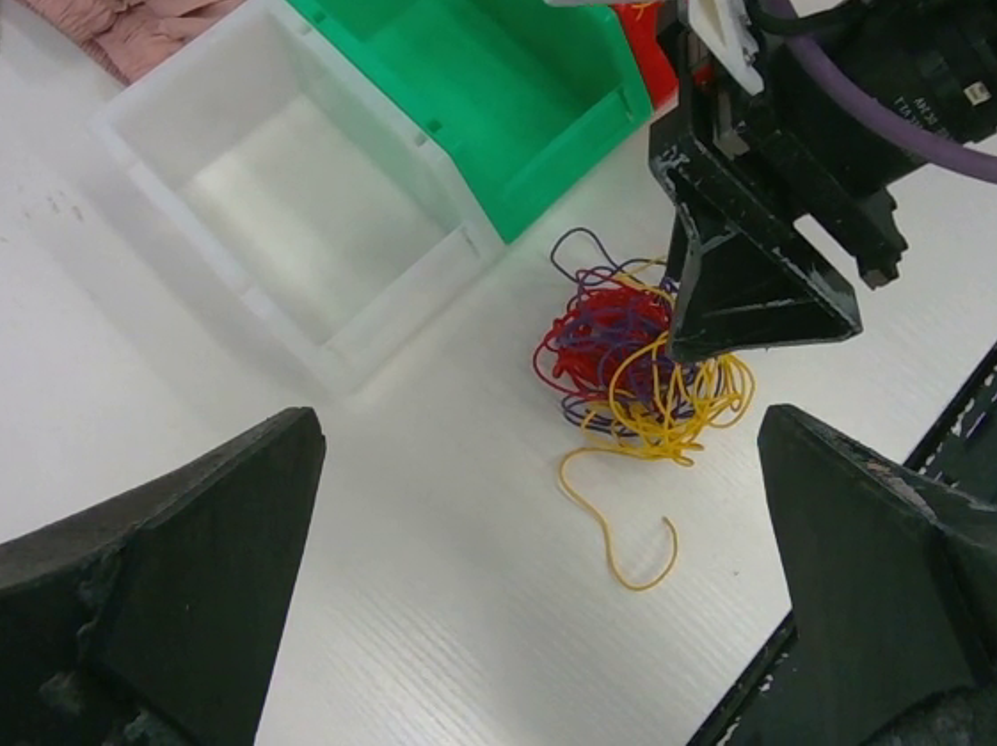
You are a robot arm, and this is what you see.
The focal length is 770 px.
(1) Do we move right or left to line up with the white bin located at [319, 203]?
Solution: left
(2) how far from the red plastic bin located at [633, 25] are the gripper tips right now
Report lengths in mm. Number only.
Solution: 322
(3) Along the viewing direction, how far away is the white bin located at [319, 203]? Report lengths in mm. Number only.
Solution: 451
